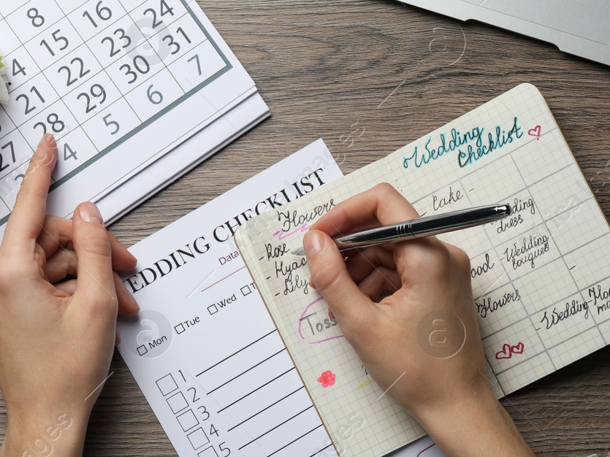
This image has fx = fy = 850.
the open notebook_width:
15.1 cm
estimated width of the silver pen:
0.9 cm
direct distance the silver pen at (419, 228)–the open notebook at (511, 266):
8.3 cm
